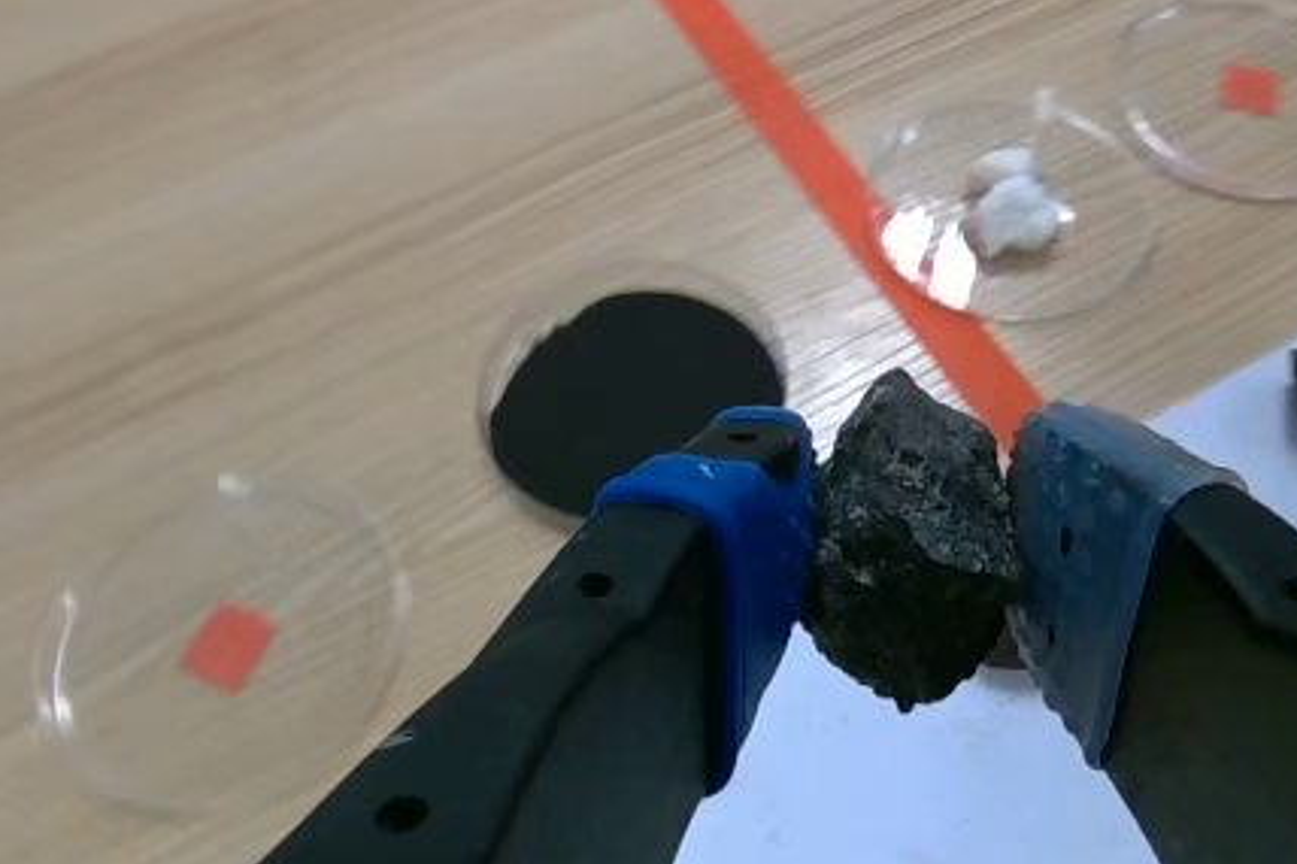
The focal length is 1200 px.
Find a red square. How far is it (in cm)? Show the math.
Position in the image: (225, 641)
Edges: (205, 684), (253, 607)
Size in the image = √((253 - 205)² + (684 - 607)²) = 91 px
Physical size ≈ 2.2 cm
Depth = focal length · physical size / size in the image = 1200 · 2.2 / 91 = 29.0 cm
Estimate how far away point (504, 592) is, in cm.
31.6
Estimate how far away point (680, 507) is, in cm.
11.6
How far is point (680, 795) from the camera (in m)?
0.119
